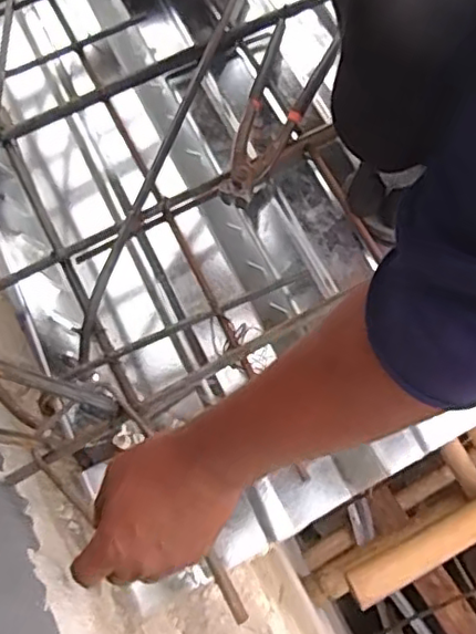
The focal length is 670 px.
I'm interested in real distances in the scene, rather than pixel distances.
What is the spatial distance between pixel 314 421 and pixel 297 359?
3.5 centimetres

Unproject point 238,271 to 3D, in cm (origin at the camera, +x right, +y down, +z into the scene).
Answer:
(0.2, -4.6, 65.2)

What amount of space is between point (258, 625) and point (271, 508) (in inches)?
3.68

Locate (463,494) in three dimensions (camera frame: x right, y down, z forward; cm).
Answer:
(51.7, 39.8, 154.8)

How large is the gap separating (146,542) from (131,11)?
1.842 ft

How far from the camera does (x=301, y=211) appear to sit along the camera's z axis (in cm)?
62.5

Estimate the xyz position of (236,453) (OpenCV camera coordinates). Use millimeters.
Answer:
(0, 72, 374)

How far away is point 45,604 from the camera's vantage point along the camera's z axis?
0.530 metres

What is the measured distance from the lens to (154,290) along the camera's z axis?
68.1cm

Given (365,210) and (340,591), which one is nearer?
(365,210)

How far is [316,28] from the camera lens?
83.0 cm

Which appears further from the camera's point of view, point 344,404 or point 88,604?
point 88,604

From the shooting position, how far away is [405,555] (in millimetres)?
1516

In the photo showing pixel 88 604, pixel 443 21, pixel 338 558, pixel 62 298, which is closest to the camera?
pixel 443 21

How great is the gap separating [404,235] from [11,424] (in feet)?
1.509

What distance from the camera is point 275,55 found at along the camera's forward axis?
0.652 meters

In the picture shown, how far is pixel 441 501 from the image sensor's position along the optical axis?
1554mm

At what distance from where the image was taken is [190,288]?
0.674 m

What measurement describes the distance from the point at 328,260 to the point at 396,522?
3.709 ft

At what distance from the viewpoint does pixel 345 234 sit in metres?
0.612

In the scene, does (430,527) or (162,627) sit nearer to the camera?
(162,627)

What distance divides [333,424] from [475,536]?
129.3 centimetres

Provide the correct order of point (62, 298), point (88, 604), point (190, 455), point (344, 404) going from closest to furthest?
point (344, 404) → point (190, 455) → point (88, 604) → point (62, 298)
